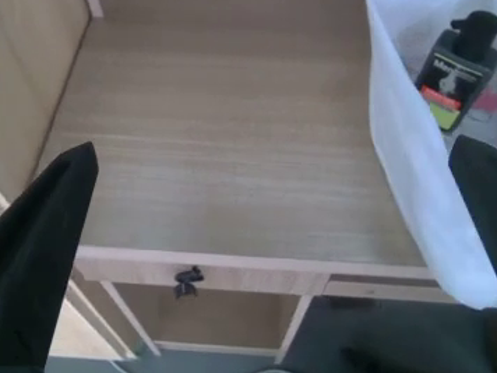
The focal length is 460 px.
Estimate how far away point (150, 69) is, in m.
0.541
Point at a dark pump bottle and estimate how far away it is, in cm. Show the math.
Location: (462, 60)
Endpoints: (433, 48), (484, 84)
Apparent size = √((484 - 433)² + (84 - 48)²) = 62 px
True size ≈ 5.8 cm
Depth = focal length · true size / apparent size = 460 · 5.8 / 62 = 43.0 cm
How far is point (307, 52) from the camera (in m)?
0.560
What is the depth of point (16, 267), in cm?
8.7
